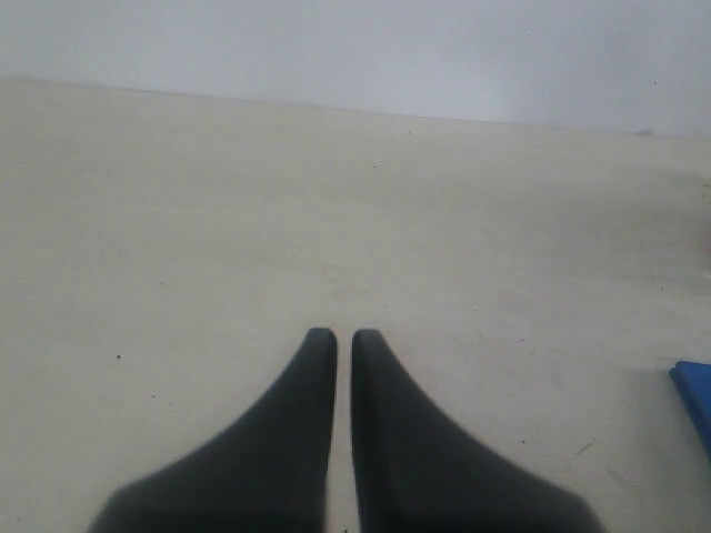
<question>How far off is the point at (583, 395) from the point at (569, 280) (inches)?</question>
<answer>4.5 in.</answer>
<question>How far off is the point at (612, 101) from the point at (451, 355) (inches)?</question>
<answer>17.2 in.</answer>
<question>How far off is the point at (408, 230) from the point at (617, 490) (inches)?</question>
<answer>9.4 in.</answer>
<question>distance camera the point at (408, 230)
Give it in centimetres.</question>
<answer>45.7 cm.</answer>
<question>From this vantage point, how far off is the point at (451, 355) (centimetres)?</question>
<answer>34.7 cm.</answer>
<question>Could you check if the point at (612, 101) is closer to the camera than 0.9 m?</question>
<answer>Yes.</answer>
